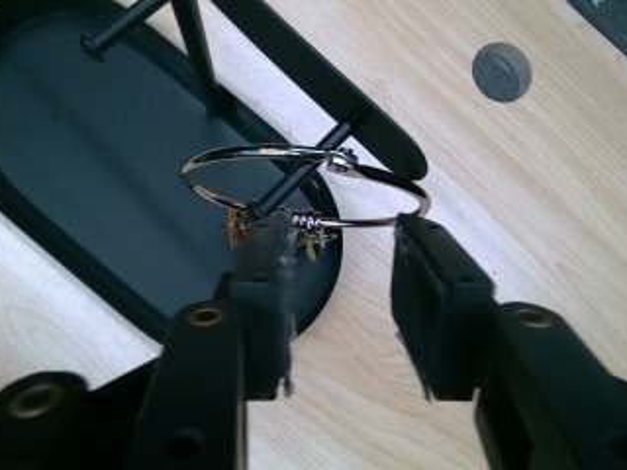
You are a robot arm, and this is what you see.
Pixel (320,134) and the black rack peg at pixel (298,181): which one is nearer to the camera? the black rack peg at pixel (298,181)
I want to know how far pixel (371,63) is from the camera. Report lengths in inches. roughly 13.0 in
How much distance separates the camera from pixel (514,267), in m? roughly 0.330 m
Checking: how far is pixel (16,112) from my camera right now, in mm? roughly 296 mm
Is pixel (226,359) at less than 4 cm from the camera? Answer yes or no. no
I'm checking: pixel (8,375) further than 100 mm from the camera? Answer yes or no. yes
